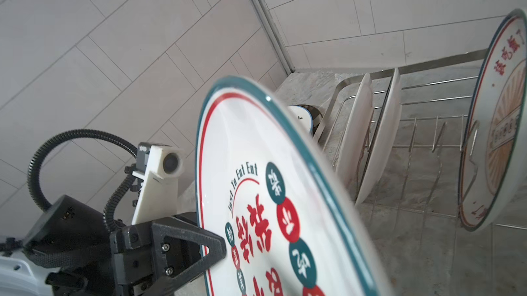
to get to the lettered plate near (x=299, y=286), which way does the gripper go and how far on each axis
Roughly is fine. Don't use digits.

right: two centimetres, up: one centimetre and back: zero centimetres

